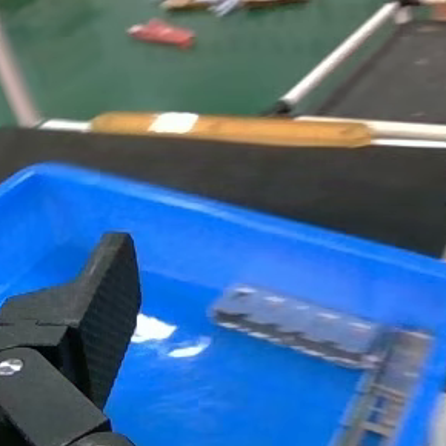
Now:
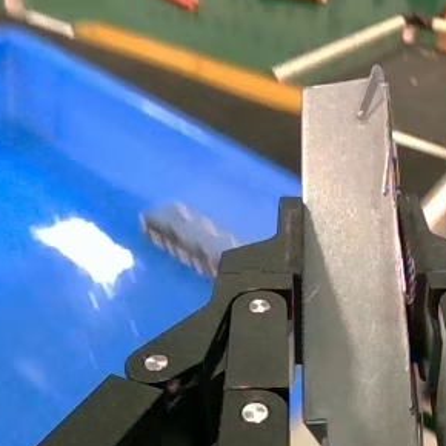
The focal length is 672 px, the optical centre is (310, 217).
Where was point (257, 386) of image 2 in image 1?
on the gripper
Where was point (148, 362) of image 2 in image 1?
on the gripper
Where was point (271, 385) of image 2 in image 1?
on the gripper
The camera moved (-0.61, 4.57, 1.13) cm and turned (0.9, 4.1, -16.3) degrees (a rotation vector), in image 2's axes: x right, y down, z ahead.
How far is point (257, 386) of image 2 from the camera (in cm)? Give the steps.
In image 1: it moves with the camera, so can't triangulate
Depth by eye: about 10.0 cm
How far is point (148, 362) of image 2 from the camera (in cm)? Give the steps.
In image 1: it moves with the camera, so can't triangulate
Depth by eye: about 10.8 cm
